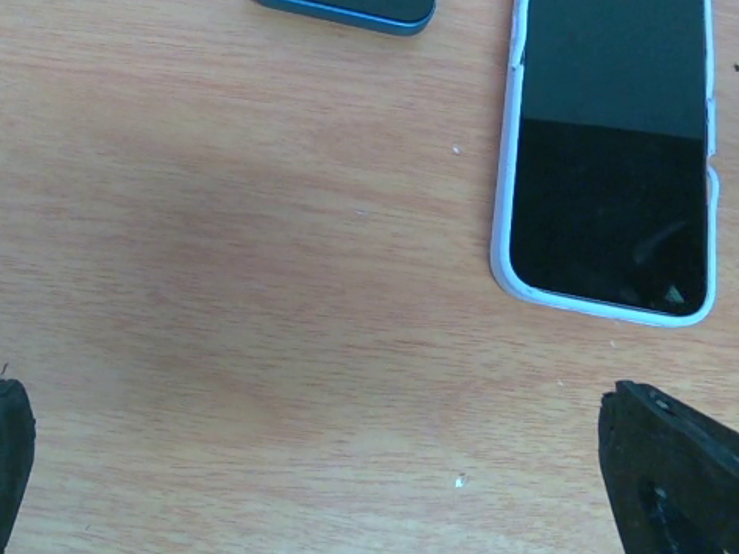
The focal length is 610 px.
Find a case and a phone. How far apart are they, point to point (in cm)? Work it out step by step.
Case: at (513, 284), depth ~ 19.9 cm
Phone: at (606, 178), depth ~ 21.3 cm
Difference across the image ~ 5.1 cm
Depth difference = 21.3 - 19.9 = 1.4 cm
Distance = sqrt(difference across the image**2 + depth difference**2) = sqrt(5.1**2 + 1.4**2) = 5.3 cm
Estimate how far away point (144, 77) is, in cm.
21.5
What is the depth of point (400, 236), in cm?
21.0
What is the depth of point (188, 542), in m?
0.177
